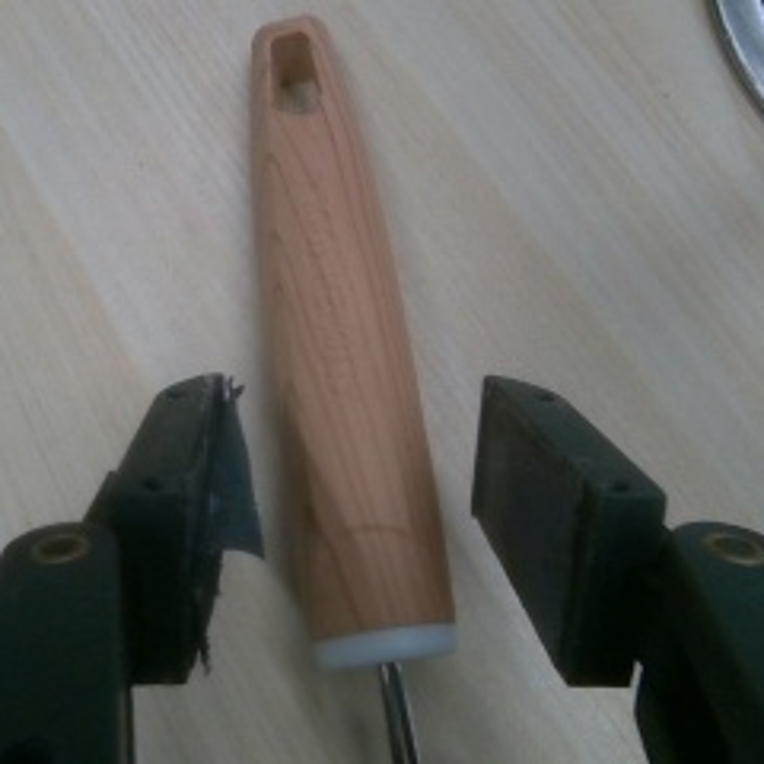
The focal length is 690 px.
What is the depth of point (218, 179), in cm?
14.1
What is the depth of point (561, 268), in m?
0.138
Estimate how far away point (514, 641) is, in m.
0.119
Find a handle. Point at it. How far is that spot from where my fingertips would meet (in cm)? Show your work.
Where the fingertips would meet: at (343, 421), depth ≈ 11.2 cm
Handle: at (370, 565), depth ≈ 9.9 cm
Ahead = object depth - fingertip depth = 9.9 - 11.2 = -1.3 cm
Right of the fingertips ≈ 0.3 cm
Down from the fingertips ≈ 2.0 cm
Straight-line distance = sqrt(ahead^2 + right^2 + down^2) = sqrt((-1.3)^2 + 0.3^2 + 2.0^2) = 2.4 cm
